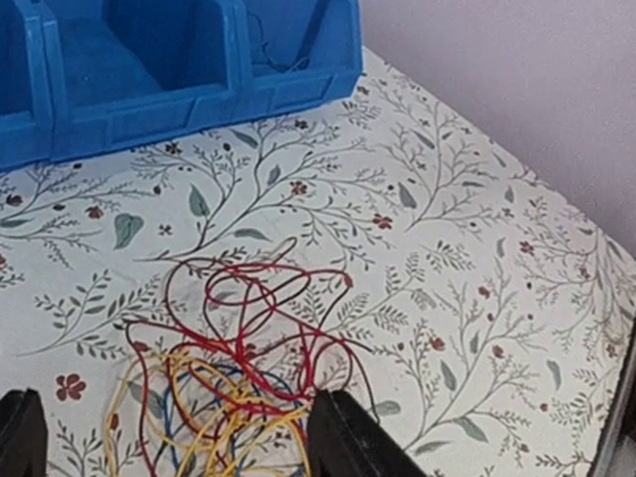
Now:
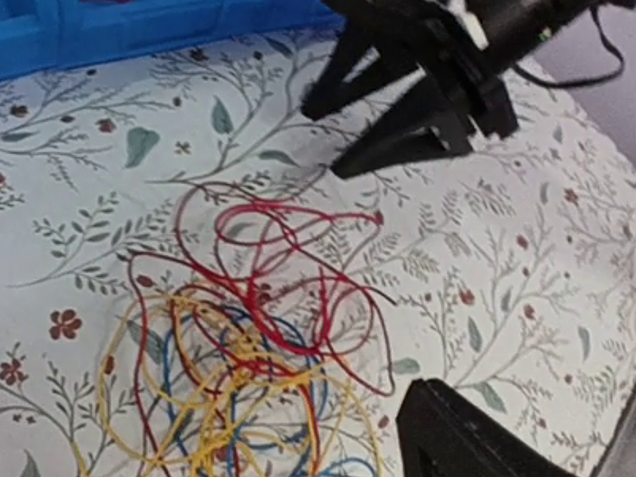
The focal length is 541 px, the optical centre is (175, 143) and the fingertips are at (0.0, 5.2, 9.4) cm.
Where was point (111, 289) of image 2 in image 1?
[111, 354]
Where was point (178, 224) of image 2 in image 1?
[167, 295]
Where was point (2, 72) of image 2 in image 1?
out of view
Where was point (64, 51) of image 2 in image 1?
[56, 144]
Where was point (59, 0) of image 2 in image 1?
[52, 98]
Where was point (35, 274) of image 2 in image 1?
[39, 344]
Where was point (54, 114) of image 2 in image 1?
[47, 203]
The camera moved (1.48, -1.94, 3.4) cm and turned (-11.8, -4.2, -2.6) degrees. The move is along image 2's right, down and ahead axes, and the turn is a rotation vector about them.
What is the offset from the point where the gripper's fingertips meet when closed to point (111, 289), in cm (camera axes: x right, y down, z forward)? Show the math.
In image 1: (111, 354)
Lens distortion: too large to triangulate
Depth ≈ 27.0 cm
Right of the camera ≈ -3.3 cm
Down from the camera ≈ 7.5 cm
Offset = (right, down, depth) - fingertips = (-3.3, 7.5, 27.0) - (0.0, 5.2, 9.4) = (-3.3, 2.3, 17.6) cm
Between the fingers? no
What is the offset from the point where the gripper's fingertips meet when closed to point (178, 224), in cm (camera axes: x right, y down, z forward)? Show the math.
In image 1: (167, 295)
Lens distortion: too large to triangulate
Depth ≈ 30.1 cm
Right of the camera = (x - centre x) * depth / focal length = (178 - 175) * 30.1 / 541 = 0.2 cm
Down from the camera = (y - centre y) * depth / focal length = (224 - 143) * 30.1 / 541 = 4.5 cm
Offset = (right, down, depth) - fingertips = (0.2, 4.5, 30.1) - (0.0, 5.2, 9.4) = (0.2, -0.7, 20.7) cm
Between the fingers? no
